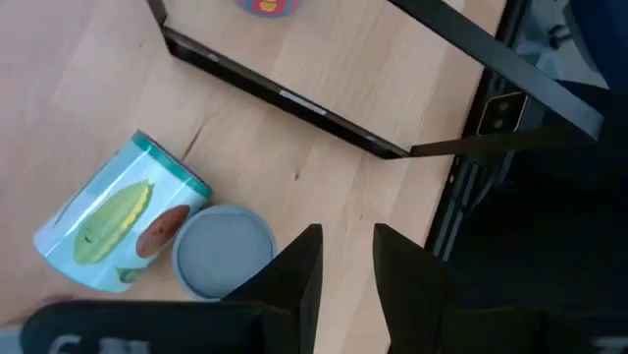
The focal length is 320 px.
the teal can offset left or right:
left: 5 inches
